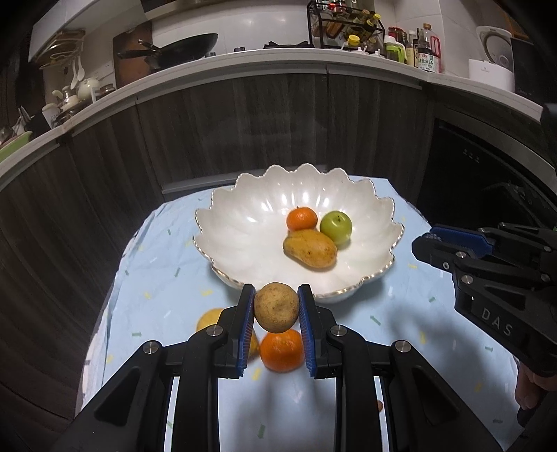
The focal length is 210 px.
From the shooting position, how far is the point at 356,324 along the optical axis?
0.217m

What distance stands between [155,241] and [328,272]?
11.83 inches

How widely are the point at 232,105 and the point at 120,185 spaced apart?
1.673ft

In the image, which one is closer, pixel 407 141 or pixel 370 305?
pixel 370 305

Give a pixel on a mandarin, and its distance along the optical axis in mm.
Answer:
[301, 218], 303 mm

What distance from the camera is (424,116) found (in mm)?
541

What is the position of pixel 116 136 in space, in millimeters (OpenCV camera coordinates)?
(-543, -342, 514)

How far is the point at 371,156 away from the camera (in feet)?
2.153

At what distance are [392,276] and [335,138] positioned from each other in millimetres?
512

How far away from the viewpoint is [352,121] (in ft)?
1.880

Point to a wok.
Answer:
(184,47)

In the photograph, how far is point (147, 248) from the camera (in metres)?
0.332

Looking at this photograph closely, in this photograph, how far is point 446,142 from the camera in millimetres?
484

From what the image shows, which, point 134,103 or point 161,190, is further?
point 161,190

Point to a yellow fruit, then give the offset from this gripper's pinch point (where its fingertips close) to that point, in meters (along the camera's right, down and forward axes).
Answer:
[208, 317], offset (-0.064, 0.042, 0.055)

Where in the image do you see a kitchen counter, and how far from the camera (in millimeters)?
[278, 59], 427 millimeters

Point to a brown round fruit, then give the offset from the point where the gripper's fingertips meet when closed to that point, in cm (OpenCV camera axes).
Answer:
(277, 307), offset (0.1, 0.0, -2.8)

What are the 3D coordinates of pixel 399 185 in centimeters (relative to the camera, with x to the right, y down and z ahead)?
(49.2, -20.6, 73.3)

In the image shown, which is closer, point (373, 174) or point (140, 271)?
point (140, 271)

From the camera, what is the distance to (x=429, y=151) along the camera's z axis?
0.588 m

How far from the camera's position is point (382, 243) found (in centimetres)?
26.1

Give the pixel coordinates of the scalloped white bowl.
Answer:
(243, 222)

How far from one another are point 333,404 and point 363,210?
28.1cm
